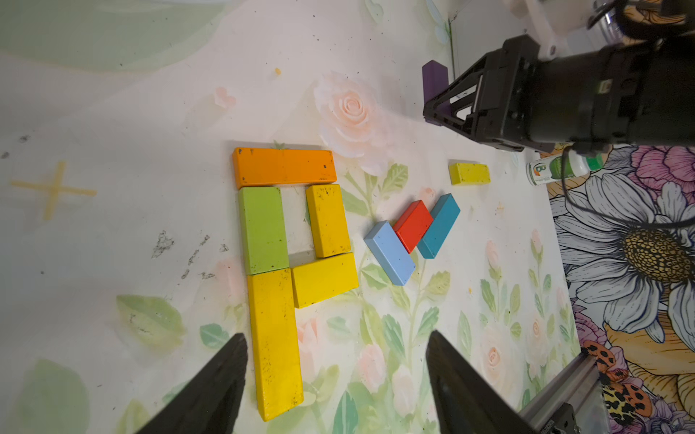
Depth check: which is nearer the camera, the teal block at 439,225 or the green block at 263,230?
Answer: Pretty sure it's the green block.
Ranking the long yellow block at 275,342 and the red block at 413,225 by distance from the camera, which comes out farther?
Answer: The red block lies farther out.
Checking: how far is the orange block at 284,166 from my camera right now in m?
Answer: Somewhere near 0.201 metres.
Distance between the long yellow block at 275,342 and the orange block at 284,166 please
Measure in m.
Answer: roughly 0.124 metres
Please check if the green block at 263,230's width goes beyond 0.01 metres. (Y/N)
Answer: Y
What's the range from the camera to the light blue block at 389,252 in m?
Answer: The light blue block at 389,252 sits about 0.247 metres away.
